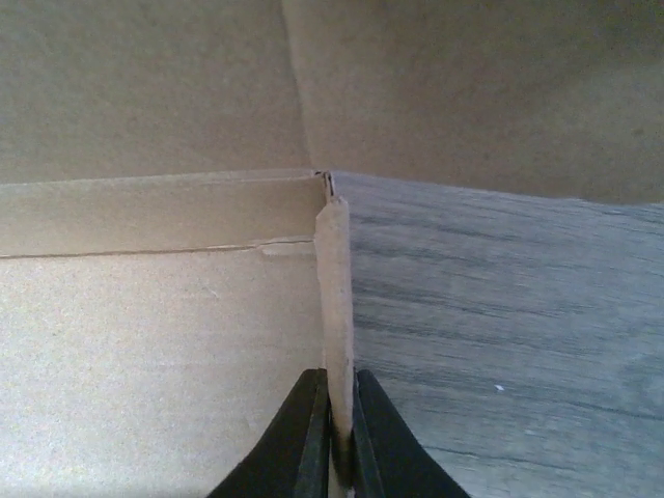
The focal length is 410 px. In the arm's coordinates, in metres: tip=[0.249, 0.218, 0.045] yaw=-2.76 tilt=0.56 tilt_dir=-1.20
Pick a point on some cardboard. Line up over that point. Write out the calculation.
Cardboard: at (164, 315)
Where the gripper would land: (336, 395)
Gap right in the image ≈ -0.054 m
Gap up in the image ≈ 0.016 m
Image right, in the arm's axes = (cos(yaw), sin(yaw)) = (cos(-2.76), sin(-2.76)) = (-0.928, -0.372)
Image up, in the arm's axes = (-sin(yaw), cos(yaw)) = (0.372, -0.928)
Move = gap right × image right + gap up × image up = -0.054 × (-0.928, -0.372) + 0.016 × (0.372, -0.928) = (0.056, 0.005) m
New position = tip + move = (0.249, 0.218) + (0.056, 0.005) = (0.305, 0.223) m
Distance to move = √(0.056² + 0.005²) = 0.056 m
Already lined up (within 0.02 m)? 0.056 ≥ 0.02, so no
